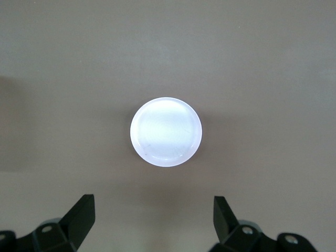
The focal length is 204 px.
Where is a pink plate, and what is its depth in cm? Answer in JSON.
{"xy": [166, 132], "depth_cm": 54.1}
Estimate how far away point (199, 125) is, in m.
0.523
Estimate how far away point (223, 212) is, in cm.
12.2
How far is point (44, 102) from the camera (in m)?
0.524
